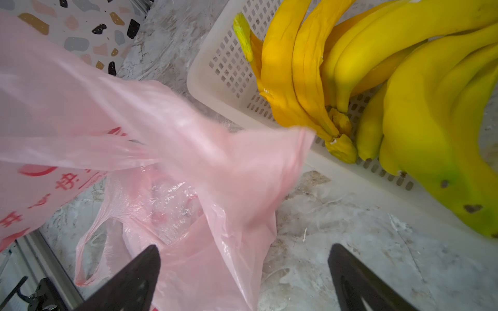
The fingertips would come level with the white basket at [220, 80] after a forward move of 228 mm.
For the TCP to aim directly at the white basket, the required in-plane correction is 41 mm left and 63 mm up.
In the pointing direction, the distance still to close between the jaws and the banana at [422, 20] is 130 mm.
To be in line with the banana at [422, 20], the fingertips should slide 159 mm right.
